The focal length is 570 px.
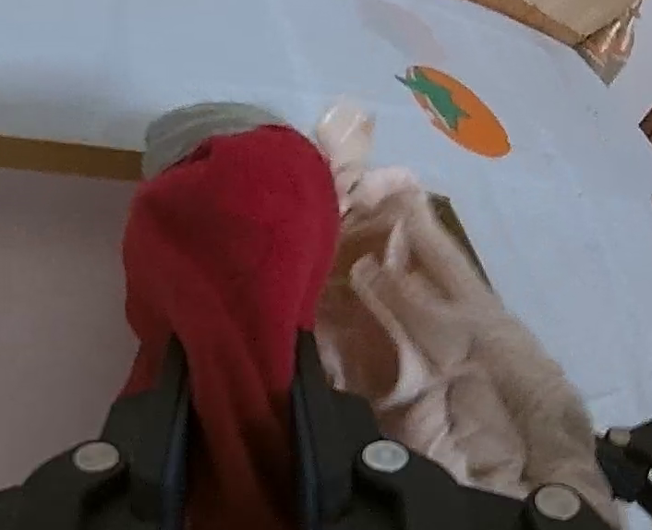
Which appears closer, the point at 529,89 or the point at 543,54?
the point at 529,89

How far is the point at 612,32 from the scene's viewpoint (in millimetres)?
615

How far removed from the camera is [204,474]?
0.299ft

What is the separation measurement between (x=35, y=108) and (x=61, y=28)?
0.063 metres

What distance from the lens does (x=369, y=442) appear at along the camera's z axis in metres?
0.086

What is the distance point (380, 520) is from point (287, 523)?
0.89 inches

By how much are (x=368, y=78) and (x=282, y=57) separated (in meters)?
0.058

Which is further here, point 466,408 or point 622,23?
point 622,23

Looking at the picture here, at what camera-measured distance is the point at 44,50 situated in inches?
8.71

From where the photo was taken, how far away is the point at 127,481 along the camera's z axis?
75mm

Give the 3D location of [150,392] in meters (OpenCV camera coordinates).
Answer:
(-0.029, 0.022, 0.092)

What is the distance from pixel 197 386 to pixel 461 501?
0.049 m

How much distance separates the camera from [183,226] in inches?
4.51

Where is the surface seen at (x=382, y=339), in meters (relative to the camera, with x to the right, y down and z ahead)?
(0.014, 0.018, 0.136)

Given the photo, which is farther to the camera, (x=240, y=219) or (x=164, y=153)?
(x=164, y=153)

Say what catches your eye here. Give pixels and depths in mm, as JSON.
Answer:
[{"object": "dark red garment", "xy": [231, 279], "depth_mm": 109}]

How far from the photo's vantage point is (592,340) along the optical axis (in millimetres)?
279

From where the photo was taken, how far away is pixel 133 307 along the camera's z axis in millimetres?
116
